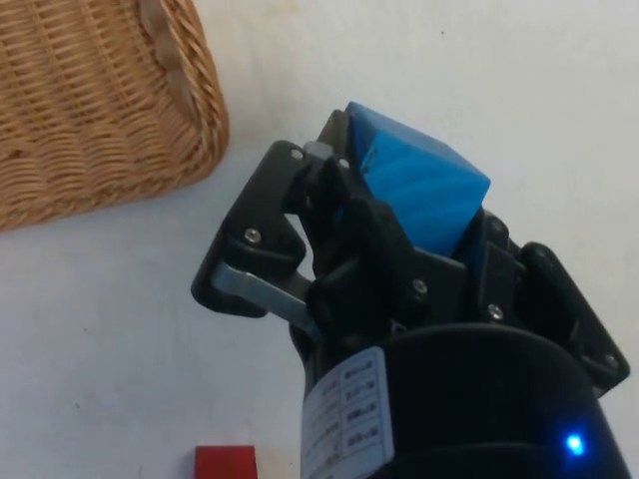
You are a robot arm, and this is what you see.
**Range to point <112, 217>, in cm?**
Close to 40.0 centimeters.

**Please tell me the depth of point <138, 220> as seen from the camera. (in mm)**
Around 405 millimeters.

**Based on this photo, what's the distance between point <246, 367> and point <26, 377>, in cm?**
Looks like 15.8 centimeters.

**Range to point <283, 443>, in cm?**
It's about 52.1 centimeters away.

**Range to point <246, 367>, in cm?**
Looks like 47.8 centimeters.

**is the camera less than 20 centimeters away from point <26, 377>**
no

